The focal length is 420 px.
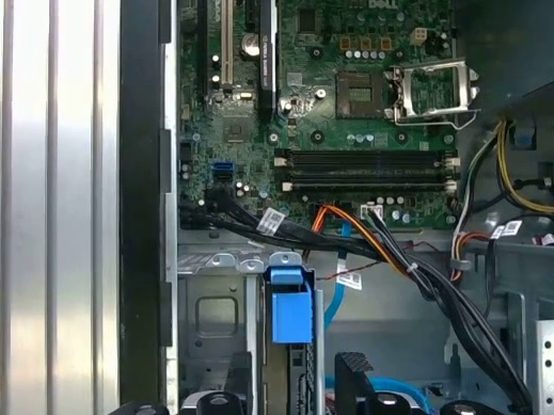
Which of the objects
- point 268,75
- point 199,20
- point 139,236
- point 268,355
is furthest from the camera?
point 199,20

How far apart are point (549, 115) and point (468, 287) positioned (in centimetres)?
15.9

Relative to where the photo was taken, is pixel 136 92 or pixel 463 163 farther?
pixel 463 163

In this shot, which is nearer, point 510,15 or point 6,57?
point 510,15

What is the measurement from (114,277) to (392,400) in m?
0.31

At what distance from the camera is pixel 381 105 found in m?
0.37

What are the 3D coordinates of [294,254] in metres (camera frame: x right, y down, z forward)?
(0.009, 0.025, 0.223)

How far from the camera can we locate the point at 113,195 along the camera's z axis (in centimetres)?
37.3

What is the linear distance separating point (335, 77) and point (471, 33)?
4.85 inches

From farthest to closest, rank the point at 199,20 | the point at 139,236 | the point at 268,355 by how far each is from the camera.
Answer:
the point at 199,20 → the point at 268,355 → the point at 139,236

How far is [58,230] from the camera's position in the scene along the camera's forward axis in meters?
0.37

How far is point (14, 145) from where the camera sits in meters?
0.37

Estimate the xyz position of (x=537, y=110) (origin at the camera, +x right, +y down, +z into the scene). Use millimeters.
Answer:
(206, -77, 336)

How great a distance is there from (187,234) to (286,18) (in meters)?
0.21

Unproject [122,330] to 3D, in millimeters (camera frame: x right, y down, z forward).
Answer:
(-74, 59, 199)

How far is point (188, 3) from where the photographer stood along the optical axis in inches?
14.44

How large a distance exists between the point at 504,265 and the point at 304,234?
148 millimetres

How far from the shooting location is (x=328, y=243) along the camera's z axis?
0.31m

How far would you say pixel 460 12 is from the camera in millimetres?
386

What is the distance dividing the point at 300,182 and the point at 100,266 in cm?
19.0

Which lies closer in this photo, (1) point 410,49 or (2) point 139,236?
(2) point 139,236

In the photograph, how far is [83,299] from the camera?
0.37 meters

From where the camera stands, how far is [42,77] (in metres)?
0.37
